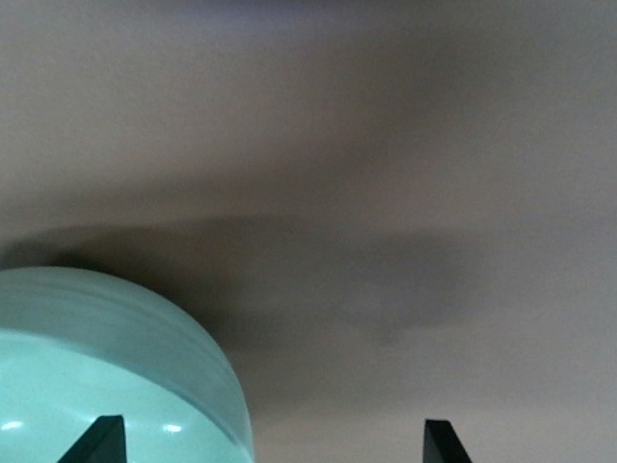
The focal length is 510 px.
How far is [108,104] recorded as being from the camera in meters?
0.152

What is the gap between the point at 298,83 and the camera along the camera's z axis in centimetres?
14.7

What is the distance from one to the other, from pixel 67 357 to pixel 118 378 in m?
0.022

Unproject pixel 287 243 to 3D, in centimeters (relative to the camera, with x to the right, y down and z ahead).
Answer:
(-0.7, 0.4, 18.0)

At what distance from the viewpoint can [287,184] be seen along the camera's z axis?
0.166 m

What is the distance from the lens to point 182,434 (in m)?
0.211

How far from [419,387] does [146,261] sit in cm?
13.0

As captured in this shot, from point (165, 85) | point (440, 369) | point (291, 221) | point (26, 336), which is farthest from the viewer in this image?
point (440, 369)

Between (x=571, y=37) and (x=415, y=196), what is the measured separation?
0.063 metres

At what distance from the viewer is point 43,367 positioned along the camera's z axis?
0.208 meters

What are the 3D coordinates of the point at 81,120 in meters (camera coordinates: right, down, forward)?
(-0.069, -0.034, 0.154)

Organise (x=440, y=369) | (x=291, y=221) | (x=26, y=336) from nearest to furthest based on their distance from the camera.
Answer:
(x=26, y=336) → (x=291, y=221) → (x=440, y=369)

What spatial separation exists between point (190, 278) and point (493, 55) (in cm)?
12.6

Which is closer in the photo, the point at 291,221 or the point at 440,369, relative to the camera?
the point at 291,221

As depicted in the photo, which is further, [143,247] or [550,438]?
[550,438]

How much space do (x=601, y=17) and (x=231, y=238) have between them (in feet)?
0.422

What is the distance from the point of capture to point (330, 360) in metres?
0.214

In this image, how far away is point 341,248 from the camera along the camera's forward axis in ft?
0.593

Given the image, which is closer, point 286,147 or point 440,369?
point 286,147

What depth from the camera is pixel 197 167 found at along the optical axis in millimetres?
163

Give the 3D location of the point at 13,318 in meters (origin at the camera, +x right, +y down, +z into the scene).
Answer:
(-0.077, 0.023, 0.132)

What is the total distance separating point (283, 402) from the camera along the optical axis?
0.232 metres
